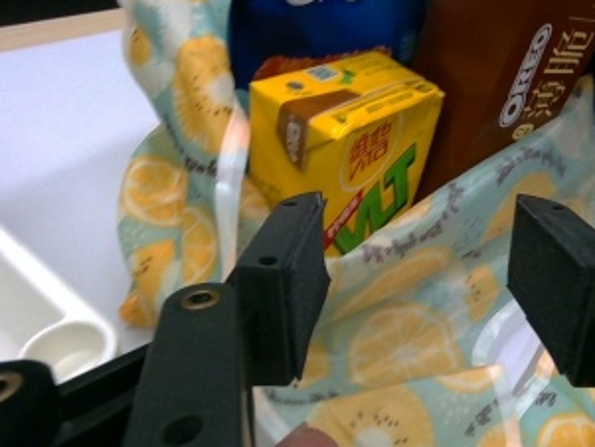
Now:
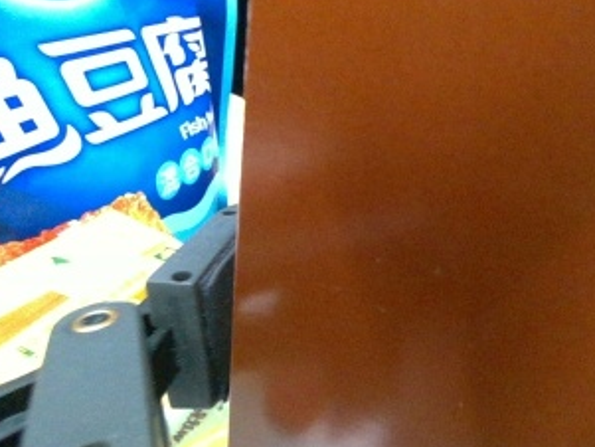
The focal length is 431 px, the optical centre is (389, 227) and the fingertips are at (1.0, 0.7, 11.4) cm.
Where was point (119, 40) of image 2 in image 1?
out of view
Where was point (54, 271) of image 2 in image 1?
[345, 80]
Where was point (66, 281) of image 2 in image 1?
[355, 85]
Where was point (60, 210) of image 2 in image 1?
[343, 38]
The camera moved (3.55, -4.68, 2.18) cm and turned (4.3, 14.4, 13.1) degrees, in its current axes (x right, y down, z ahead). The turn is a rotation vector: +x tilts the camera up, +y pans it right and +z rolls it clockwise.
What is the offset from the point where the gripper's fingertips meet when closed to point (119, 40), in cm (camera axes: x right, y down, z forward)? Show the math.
Same point in image 1: out of view, so can't triangulate
Depth by eye ≈ 16.5 cm
Right of the camera ≈ -10.5 cm
Down from the camera ≈ -7.3 cm
Offset = (right, down, depth) - fingertips = (-10.5, -7.3, 16.5) - (1.0, 0.7, 11.4) = (-11.5, -8.0, 5.1) cm
Between the fingers? no
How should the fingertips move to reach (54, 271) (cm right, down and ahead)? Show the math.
Same point in image 1: (345, 80)
Lens distortion: small
Corrected for the turn = (345, 80) rotated by (-4.3, -14.4, -13.1) degrees = (202, 133)
Shift in x = 202 - 54 = 148 px
Pixels from centre = 202 - 389 = -187 px
Depth = (focal length * move right - pixels from centre * move ahead) / shift = (431 * 3.55 - (-187) * 2.18) / 148 = (1530.05 - (-407.66)) / 148 = 1937.71 / 148 = 13.1 cm
Right of the camera = (x - centre x) * depth / focal length = (54 - 389) * 13.1 / 431 = -10.2 cm
Down from the camera = (y - centre y) * depth / focal length = (271 - 227) * 13.1 / 431 = 1.3 cm
Offset = (right, down, depth) - fingertips = (-10.2, 1.3, 13.1) - (1.0, 0.7, 11.4) = (-11.2, 0.6, 1.7) cm
Between the fingers? no
